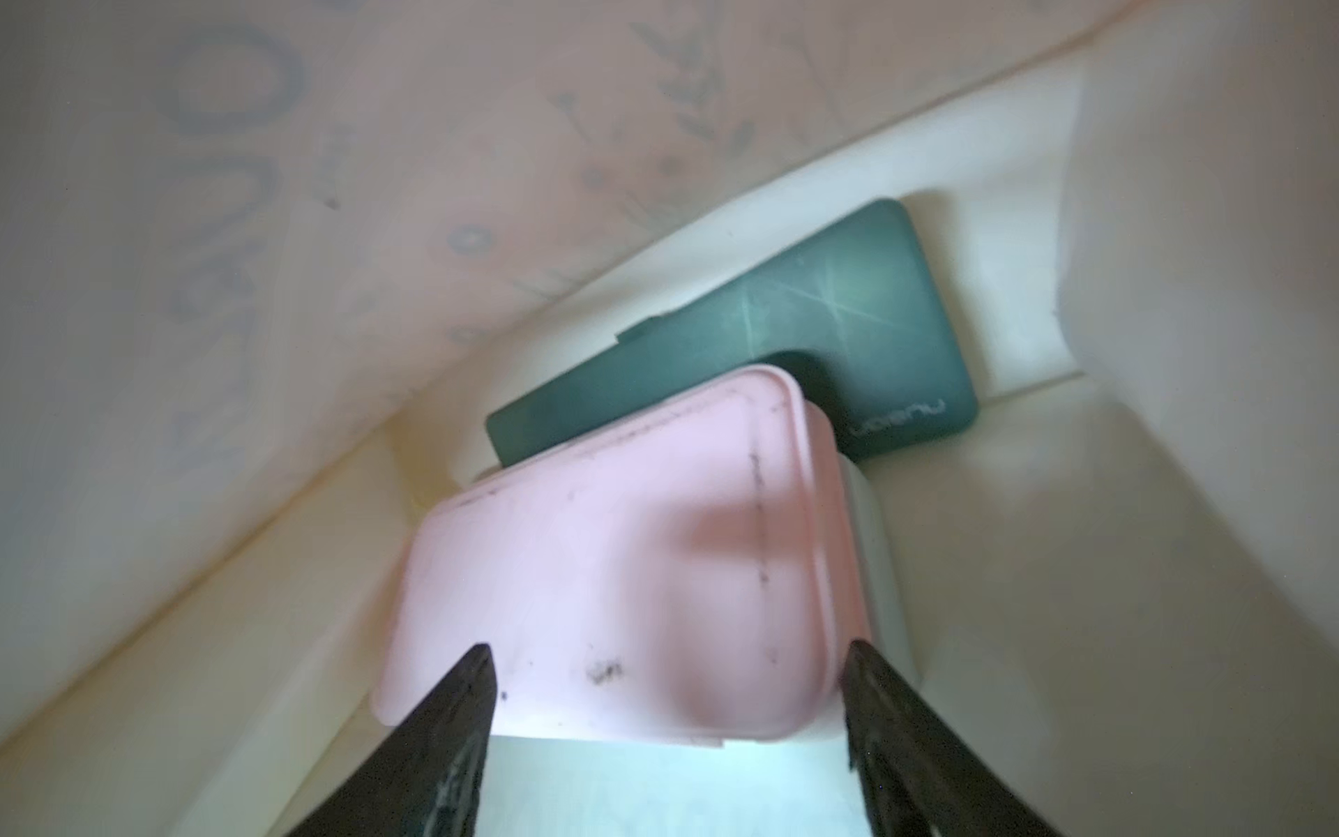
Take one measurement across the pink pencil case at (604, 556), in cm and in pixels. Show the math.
Physical size: about 9.3 cm
Endpoints: (558, 445), (682, 744)
Size in pixels = sqrt((682 - 558)^2 + (744 - 445)^2) = 324 px
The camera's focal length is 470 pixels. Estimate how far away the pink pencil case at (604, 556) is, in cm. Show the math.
Depth = focal length * physical size / size in pixels = 470 * 9.3 / 324 = 13.5 cm
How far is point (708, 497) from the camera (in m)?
0.120
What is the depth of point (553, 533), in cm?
15.2
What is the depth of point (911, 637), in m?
0.136
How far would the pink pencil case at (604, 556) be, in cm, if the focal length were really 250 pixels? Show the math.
Depth = focal length * physical size / size in pixels = 250 * 9.3 / 324 = 7.2 cm
